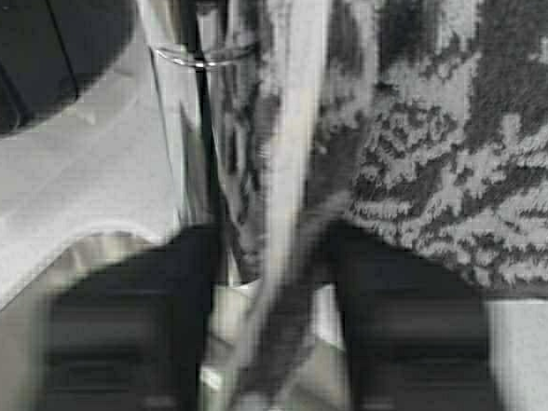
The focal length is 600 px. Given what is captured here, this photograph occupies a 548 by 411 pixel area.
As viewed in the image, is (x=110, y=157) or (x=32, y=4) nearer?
(x=32, y=4)

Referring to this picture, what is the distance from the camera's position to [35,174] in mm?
440

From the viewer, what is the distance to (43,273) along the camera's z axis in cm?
38.8

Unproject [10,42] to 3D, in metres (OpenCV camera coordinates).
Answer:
(-0.134, -0.083, 0.307)

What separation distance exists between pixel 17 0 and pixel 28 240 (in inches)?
6.54

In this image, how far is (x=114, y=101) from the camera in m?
0.42

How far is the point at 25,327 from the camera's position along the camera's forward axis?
396 millimetres

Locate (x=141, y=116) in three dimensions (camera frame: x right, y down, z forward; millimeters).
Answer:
(-91, -61, 412)

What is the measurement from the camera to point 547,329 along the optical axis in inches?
13.23

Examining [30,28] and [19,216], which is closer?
[30,28]

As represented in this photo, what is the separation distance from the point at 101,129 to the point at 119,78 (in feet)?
0.22

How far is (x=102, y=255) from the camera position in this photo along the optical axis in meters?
0.39

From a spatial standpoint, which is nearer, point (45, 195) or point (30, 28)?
point (30, 28)

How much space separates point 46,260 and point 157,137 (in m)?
0.11

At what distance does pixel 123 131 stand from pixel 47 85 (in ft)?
0.32

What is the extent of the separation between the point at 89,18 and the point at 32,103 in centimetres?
6.3

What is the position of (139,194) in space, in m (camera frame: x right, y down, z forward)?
(-0.094, -0.008, 0.422)

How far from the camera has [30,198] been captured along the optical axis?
0.43m

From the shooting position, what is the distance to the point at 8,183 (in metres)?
0.44

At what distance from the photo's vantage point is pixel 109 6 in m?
0.36
